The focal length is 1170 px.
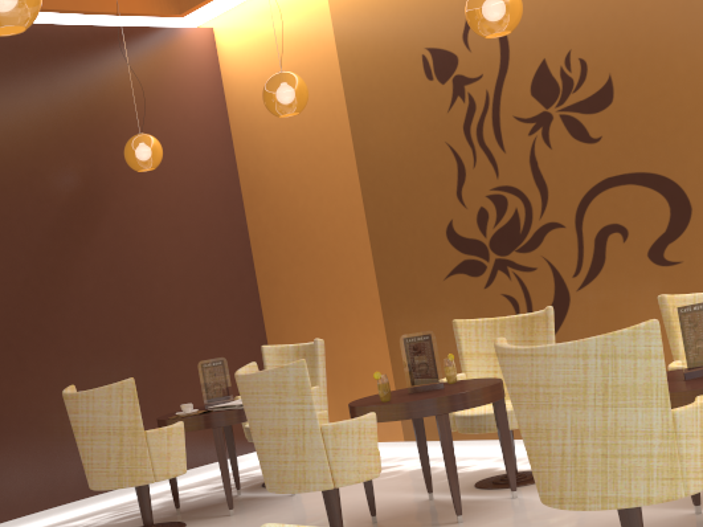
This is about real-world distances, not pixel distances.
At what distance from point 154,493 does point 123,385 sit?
238 centimetres

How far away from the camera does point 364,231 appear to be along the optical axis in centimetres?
914

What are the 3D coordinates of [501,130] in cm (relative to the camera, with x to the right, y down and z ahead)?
(100, -89, 803)

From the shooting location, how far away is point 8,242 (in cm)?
863

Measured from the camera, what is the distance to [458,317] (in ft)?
27.9

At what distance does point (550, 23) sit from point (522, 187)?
107cm

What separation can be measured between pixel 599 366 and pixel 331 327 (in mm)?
5370

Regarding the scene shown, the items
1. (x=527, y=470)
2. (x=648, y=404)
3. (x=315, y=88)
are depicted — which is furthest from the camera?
(x=315, y=88)

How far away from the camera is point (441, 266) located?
8.58 metres

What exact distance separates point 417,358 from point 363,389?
2.73 metres

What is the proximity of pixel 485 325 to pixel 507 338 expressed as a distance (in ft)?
0.55

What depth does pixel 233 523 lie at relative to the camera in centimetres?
728

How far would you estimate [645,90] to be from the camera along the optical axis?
7178mm

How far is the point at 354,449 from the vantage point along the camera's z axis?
5871mm

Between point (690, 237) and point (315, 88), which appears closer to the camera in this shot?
point (690, 237)

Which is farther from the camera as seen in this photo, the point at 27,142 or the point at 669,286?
the point at 27,142

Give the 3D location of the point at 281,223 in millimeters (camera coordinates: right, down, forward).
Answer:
(-594, -339, 9898)

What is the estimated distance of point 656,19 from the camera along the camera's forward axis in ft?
23.2

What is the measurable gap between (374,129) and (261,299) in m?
2.08

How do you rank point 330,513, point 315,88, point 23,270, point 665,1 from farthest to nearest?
point 315,88 → point 23,270 → point 665,1 → point 330,513

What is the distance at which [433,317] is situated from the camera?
8.69 metres

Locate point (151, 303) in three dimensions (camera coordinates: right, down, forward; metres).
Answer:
(-1.63, 0.33, 9.49)

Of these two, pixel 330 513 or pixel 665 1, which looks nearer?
pixel 330 513
